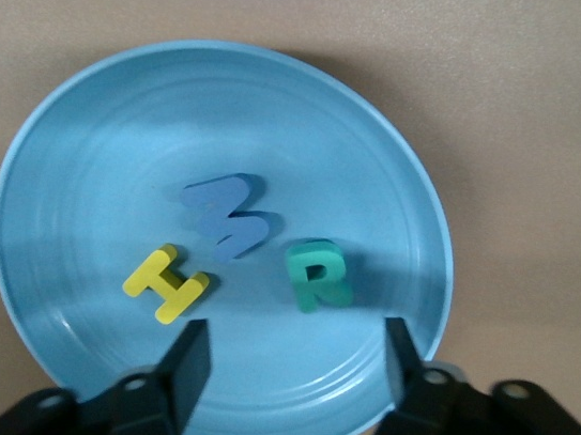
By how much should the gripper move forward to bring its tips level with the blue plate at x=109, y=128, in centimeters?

2.3 centimeters

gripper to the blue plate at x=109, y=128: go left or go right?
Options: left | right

left

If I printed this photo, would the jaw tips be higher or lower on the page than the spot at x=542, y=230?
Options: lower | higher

lower

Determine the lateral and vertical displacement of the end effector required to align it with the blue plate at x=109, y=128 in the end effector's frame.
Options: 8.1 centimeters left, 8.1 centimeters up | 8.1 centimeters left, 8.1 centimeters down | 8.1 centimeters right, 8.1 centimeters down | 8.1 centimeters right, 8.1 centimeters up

8.1 centimeters left, 8.1 centimeters up

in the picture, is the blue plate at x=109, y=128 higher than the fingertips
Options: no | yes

yes

